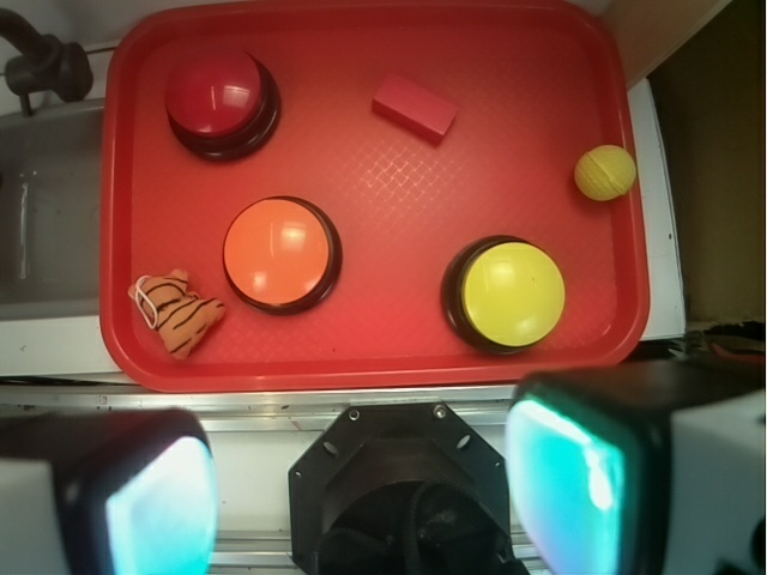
Q: I'm wondering whether the block is less wide than 0.52 in. Answer in JSON.
A: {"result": false}
Q: The block is how far from the camera? I need it in inches. Answer in JSON.
A: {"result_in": 11.5}
Q: How long does the block measure from end to end? I need it in inches. Answer in JSON.
A: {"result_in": 2.4}
